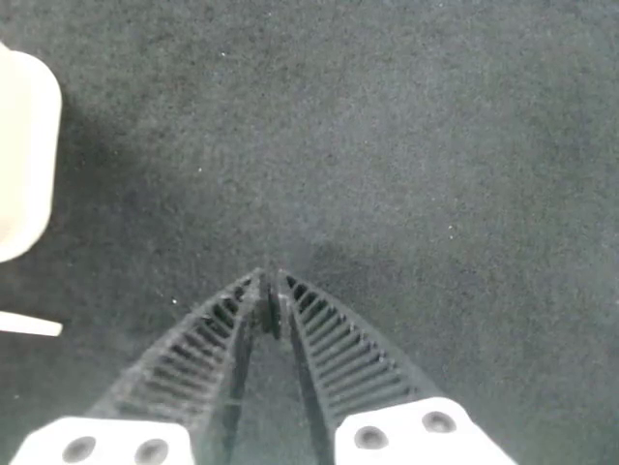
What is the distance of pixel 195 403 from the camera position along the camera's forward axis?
0.083 m

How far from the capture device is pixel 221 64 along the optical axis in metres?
0.152

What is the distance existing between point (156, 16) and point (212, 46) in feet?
0.073

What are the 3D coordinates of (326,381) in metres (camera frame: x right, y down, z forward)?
(0.004, 0.031, 0.090)

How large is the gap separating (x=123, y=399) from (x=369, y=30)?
138mm

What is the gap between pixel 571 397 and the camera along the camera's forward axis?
0.142 metres

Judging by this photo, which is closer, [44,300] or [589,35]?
[44,300]

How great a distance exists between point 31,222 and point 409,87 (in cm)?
13.3

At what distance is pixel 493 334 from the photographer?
144mm

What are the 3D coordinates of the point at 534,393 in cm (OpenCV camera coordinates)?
(7.4, 5.4, 14.2)

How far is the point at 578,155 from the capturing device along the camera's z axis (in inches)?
6.05

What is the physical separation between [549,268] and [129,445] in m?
0.136

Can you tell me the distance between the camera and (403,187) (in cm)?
14.9

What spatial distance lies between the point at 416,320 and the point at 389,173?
0.162 feet

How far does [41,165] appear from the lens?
0.469 feet

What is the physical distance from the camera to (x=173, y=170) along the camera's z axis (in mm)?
146

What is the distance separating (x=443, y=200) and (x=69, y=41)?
139mm

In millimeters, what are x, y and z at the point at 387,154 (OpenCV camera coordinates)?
(28, -25, 151)

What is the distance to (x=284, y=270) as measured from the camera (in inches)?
5.48
